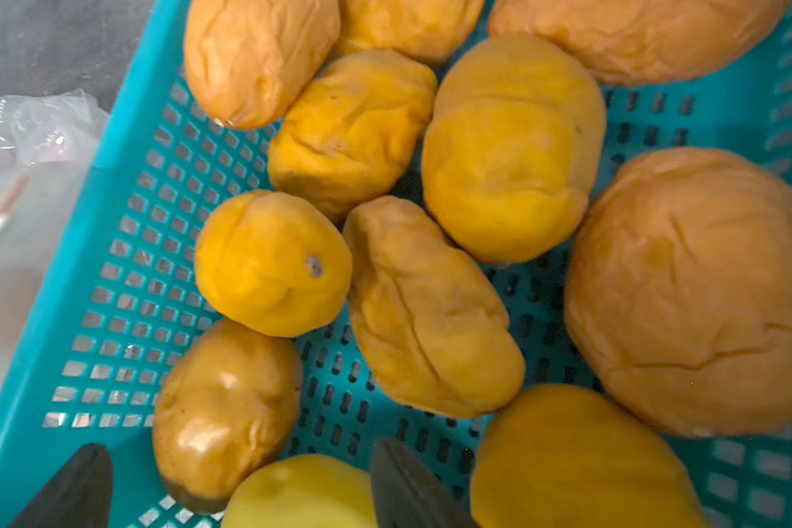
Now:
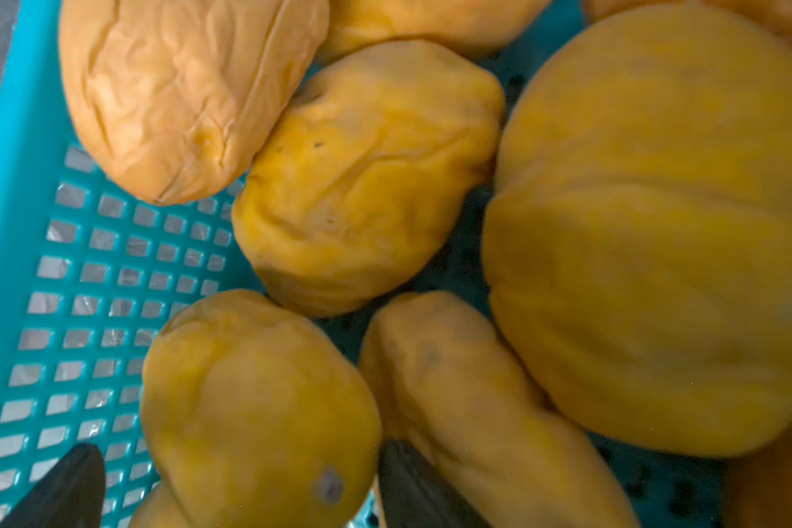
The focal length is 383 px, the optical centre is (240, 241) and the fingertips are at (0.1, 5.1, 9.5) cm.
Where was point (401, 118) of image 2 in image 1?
[382, 84]
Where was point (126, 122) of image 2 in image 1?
[221, 65]
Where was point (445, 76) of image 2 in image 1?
[406, 64]
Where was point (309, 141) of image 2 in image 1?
[327, 95]
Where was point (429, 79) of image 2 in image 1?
[397, 64]
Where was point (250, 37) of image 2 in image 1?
[293, 25]
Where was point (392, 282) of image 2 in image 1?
[374, 191]
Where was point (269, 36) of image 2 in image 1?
[304, 27]
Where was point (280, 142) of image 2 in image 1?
[308, 97]
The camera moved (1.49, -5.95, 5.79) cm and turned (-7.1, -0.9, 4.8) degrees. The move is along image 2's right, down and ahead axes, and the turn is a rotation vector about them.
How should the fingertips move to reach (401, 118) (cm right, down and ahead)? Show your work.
Match in image 1: (382, 84)
Lens distortion: small, but non-square pixels can throw off triangulation
Depth ≈ 10.1 cm
Right of the camera ≈ 4.2 cm
Down from the camera ≈ -3.0 cm
From the fingertips = (right, down, depth) - fingertips = (4.2, -3.0, 10.1) - (0.1, 5.1, 9.5) = (4.1, -8.1, 0.6) cm
Would the fingertips close on that exact spot? no
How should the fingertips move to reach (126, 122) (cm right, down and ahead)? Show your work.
Match in image 1: (221, 65)
Lens distortion: small, but non-square pixels can throw off triangulation
Depth ≈ 8.9 cm
Right of the camera ≈ -2.6 cm
Down from the camera ≈ -2.6 cm
From the fingertips = (right, down, depth) - fingertips = (-2.6, -2.6, 8.9) - (0.1, 5.1, 9.5) = (-2.7, -7.7, -0.6) cm
Would the fingertips close on that exact spot? no
